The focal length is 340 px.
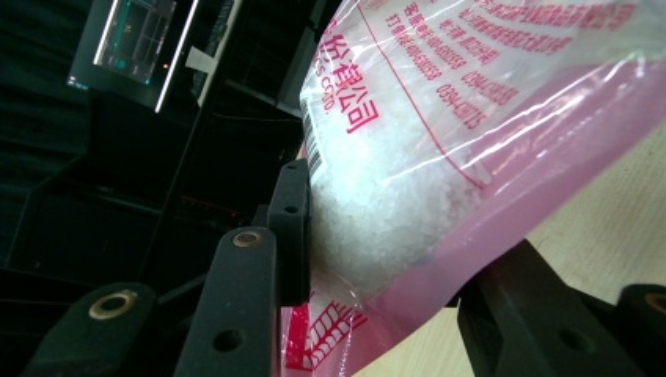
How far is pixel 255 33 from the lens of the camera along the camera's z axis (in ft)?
5.780

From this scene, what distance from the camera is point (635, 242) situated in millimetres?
157

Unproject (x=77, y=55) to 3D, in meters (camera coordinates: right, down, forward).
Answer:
(-1.017, -0.531, 1.354)

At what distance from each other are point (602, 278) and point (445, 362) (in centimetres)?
10.6

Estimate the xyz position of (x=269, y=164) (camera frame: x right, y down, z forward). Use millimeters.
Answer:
(-291, -112, 1611)

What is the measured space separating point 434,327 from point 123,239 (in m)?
1.470

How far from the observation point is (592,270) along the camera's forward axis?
16.7 cm

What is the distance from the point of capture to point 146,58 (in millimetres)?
1437

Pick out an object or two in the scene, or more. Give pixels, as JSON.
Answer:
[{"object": "granule-filled bag", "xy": [440, 118]}]

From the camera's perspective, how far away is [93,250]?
1.350 metres

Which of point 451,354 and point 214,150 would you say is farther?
point 214,150

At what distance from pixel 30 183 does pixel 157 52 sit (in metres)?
0.898

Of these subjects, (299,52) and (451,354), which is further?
(299,52)

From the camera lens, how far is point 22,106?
1.527m

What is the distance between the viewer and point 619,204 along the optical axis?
16.6cm

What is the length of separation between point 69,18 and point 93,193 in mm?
818

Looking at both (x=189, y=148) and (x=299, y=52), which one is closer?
(x=189, y=148)

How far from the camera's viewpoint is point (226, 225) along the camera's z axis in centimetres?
152.1
